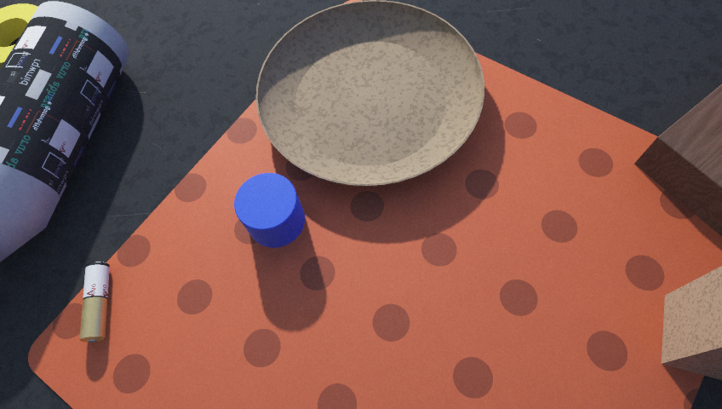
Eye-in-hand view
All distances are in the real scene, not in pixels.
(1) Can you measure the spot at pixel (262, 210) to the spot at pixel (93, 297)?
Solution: 12.3 centimetres
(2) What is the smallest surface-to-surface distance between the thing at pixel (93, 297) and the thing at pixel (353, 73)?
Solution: 13.7 centimetres
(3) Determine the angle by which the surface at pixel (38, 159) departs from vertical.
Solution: 27°
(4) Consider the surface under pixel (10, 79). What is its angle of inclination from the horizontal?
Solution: 1°
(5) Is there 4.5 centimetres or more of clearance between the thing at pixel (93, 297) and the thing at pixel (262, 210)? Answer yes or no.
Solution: Yes
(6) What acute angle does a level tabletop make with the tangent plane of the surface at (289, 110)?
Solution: 23°
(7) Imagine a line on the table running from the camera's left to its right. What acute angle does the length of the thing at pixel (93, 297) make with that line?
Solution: 81°
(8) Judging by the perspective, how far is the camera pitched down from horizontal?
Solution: 65°
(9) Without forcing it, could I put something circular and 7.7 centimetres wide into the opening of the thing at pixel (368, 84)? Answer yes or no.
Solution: Yes
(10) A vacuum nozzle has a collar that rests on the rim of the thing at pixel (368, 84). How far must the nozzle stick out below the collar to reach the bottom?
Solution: 1.9 centimetres
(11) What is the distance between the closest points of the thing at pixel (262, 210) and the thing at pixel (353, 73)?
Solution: 1.5 centimetres
